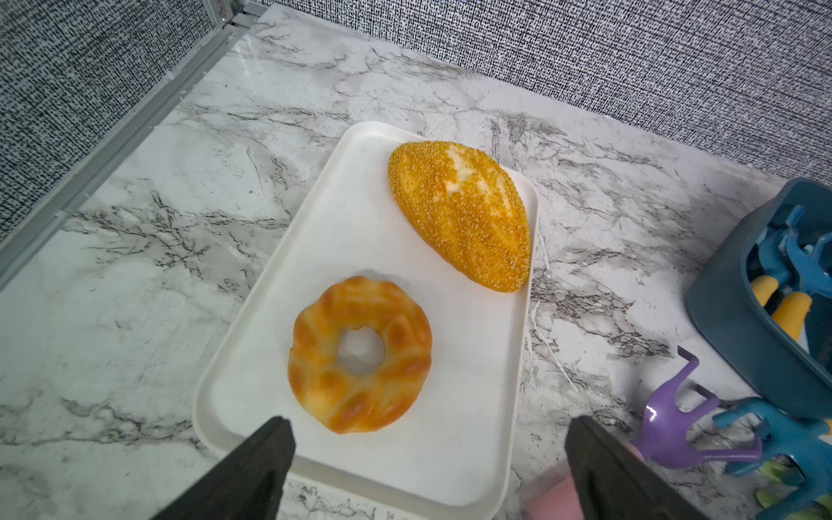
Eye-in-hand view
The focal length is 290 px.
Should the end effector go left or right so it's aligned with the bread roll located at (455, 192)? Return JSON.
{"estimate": "right"}
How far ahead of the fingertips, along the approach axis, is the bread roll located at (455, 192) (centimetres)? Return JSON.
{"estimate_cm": 17.7}
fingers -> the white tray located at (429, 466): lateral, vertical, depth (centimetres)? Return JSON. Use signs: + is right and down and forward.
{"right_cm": 0.3, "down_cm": 12.3, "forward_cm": 6.0}
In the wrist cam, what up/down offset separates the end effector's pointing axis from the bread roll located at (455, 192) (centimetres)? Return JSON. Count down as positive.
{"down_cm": -2.9}
